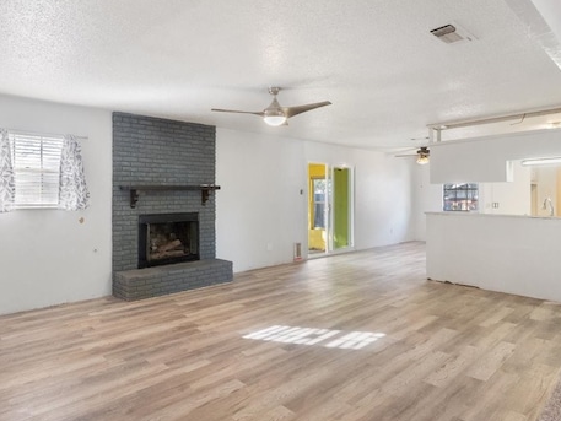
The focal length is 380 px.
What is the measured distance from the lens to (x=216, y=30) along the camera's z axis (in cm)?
262

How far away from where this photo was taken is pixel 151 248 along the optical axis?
18.4 ft

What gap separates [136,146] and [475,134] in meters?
5.94

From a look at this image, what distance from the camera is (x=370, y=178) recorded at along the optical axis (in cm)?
977

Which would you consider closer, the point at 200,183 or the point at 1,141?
the point at 1,141

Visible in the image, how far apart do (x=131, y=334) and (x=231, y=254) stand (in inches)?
121

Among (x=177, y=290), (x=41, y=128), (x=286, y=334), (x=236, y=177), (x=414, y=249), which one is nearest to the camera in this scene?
(x=286, y=334)

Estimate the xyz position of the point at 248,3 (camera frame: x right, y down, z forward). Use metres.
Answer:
(-0.20, -1.26, 2.27)

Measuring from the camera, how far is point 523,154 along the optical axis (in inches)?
211

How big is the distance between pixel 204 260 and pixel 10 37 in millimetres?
4059

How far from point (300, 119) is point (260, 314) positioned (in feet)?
9.85

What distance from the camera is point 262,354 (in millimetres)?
3232

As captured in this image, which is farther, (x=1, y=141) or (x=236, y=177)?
(x=236, y=177)

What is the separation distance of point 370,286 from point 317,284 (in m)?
0.78

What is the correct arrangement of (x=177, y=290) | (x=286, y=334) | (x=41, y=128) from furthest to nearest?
(x=177, y=290) > (x=41, y=128) > (x=286, y=334)

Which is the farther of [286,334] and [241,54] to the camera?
[286,334]

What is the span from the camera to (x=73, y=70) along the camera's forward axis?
132 inches

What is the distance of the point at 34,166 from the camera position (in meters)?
4.34

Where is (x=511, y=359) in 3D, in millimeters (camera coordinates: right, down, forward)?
(1879, 1220, 3287)

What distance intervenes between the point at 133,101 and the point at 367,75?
2771 millimetres

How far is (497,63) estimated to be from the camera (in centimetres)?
350

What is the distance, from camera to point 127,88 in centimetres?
398

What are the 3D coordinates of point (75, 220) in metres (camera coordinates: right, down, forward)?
(-2.69, 0.13, 4.73)
